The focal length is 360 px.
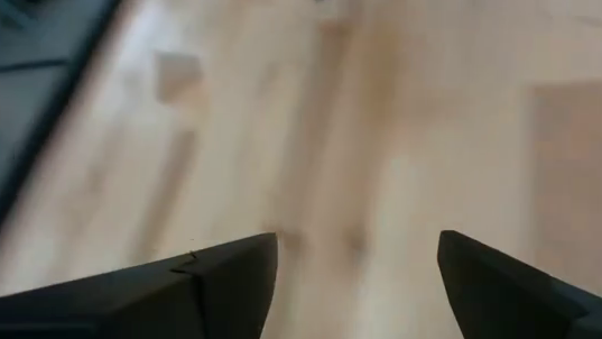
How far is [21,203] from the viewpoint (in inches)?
15.92

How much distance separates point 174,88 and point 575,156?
352 mm

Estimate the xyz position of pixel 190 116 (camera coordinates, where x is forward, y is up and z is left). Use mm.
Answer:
(356, 50, 105)

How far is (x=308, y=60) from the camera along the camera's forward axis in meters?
0.326

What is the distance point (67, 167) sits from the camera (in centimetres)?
39.9

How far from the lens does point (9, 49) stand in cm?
274.8

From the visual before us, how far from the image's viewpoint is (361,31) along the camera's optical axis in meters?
0.315

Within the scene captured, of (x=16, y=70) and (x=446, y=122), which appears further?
(x=16, y=70)

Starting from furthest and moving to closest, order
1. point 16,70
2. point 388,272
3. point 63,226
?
point 16,70 → point 63,226 → point 388,272

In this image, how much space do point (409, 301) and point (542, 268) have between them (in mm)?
74

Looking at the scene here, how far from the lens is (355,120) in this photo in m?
0.278

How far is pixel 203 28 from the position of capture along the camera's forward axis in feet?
1.351

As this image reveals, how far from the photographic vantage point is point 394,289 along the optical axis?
0.213m

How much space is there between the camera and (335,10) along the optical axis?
1.110 ft

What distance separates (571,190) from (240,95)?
0.266 meters

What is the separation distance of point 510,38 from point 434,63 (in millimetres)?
54

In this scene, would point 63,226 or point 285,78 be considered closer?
point 285,78

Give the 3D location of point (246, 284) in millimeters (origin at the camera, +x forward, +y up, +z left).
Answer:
(79, -25, 12)

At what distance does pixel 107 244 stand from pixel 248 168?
147 millimetres

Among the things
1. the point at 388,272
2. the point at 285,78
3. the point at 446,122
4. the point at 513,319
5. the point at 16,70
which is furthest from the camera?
the point at 16,70

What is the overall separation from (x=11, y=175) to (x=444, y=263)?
19.30 inches

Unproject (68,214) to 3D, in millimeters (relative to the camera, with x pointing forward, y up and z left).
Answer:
(364, -45, 226)

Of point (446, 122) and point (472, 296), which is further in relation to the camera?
point (446, 122)
